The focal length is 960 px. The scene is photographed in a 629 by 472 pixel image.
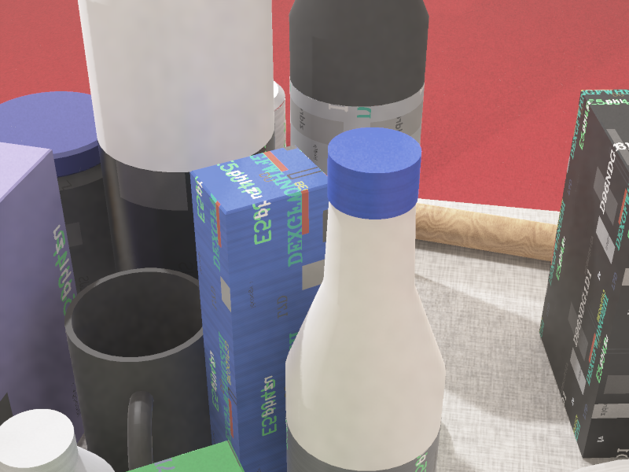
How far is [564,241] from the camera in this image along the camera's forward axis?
1.751 feet

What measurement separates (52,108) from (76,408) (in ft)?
0.58

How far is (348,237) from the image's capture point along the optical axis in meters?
0.31

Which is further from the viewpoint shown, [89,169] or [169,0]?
[89,169]

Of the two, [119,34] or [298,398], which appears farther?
[119,34]

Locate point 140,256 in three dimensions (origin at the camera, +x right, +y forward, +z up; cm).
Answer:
(-8.7, 48.0, -1.0)

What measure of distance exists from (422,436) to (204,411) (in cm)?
12.5

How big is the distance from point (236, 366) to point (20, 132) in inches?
9.21

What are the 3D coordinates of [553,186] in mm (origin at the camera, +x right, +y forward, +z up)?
(510, 2055, 105)

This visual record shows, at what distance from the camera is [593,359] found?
48.5cm

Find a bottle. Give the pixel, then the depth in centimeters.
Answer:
[366,323], 32.7 centimeters

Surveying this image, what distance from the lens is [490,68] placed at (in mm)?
2549

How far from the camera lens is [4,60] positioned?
2588 mm

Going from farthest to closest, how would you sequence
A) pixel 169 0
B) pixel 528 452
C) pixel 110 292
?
1. pixel 528 452
2. pixel 110 292
3. pixel 169 0

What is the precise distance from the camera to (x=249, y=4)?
0.42 metres

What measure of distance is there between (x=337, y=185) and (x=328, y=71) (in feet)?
0.69

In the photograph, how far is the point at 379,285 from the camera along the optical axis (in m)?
0.32

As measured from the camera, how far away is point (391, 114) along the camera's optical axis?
1.704 ft
